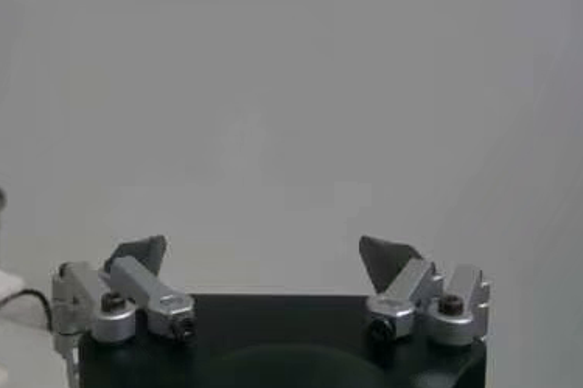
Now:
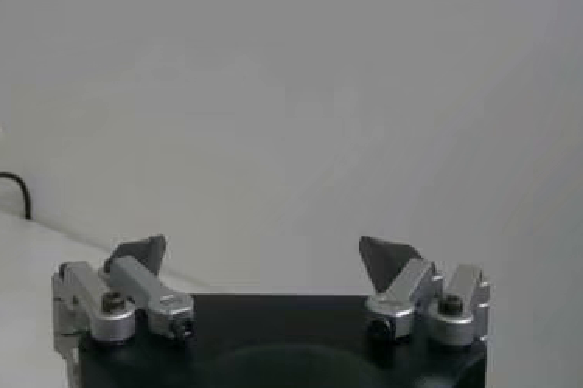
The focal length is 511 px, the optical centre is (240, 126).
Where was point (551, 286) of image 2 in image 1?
[573, 334]
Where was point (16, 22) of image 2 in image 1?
[20, 140]
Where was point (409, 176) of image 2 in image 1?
[416, 242]
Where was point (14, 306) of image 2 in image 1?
out of view
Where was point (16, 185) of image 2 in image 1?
[36, 299]
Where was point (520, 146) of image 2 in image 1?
[516, 201]
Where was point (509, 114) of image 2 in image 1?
[499, 171]
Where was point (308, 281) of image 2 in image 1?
hidden
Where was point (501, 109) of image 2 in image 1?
[491, 168]
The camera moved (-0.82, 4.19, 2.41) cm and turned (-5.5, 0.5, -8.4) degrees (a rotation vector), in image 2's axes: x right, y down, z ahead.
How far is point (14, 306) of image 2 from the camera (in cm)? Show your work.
Same point in image 1: out of view, so can't triangulate
Estimated depth: about 45.3 cm
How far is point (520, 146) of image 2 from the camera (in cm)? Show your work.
Same point in image 1: (516, 201)
Lens distortion: small
With the camera's turn undone = (516, 201) rotated by (5.5, -0.5, 8.4) degrees = (497, 190)
Parallax in y = 190 - 146 = 44 px
Pixels from centre = 190 - 126 = 64 px
Depth = (focal length * move down - pixels from centre * move ahead) / parallax = (511 * 4.19 - 64 * 2.41) / 44 = (2141.09 - 154.24) / 44 = 1986.85 / 44 = 45.2 cm
